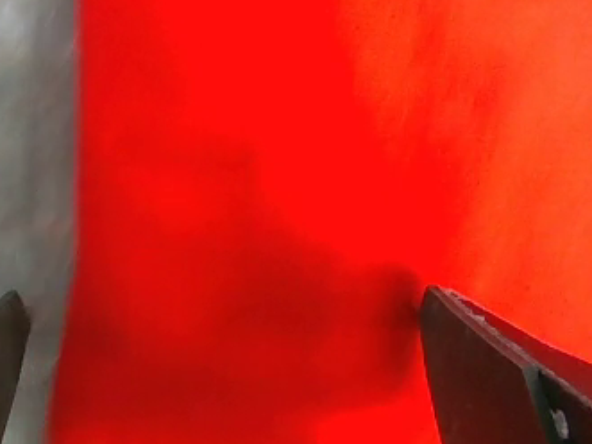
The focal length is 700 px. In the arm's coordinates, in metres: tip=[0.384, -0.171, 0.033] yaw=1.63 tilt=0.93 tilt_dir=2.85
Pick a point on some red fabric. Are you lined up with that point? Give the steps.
Red fabric: at (369, 86)
Where the gripper would land, going straight down: (218, 310)
Offset right in the image: about 0.032 m
Offset up in the image: about 0.048 m
Image right, in the arm's axes = (cos(yaw), sin(yaw)) = (cos(1.63), sin(1.63)) = (-0.059, 0.998)
Image up, in the arm's axes = (-sin(yaw), cos(yaw)) = (-0.998, -0.059)
Move = offset right * image right + offset up * image up = 0.032 * (-0.059, 0.998) + 0.048 * (-0.998, -0.059) = (-0.050, 0.029) m
Goal = tip + move = (0.384, -0.171) + (-0.050, 0.029) = (0.334, -0.142) m
Length of the move = sqrt((-0.050)^2 + 0.029^2) = 0.058 m
Lined up (within 0.02 m)? 0.058 >= 0.02, so no
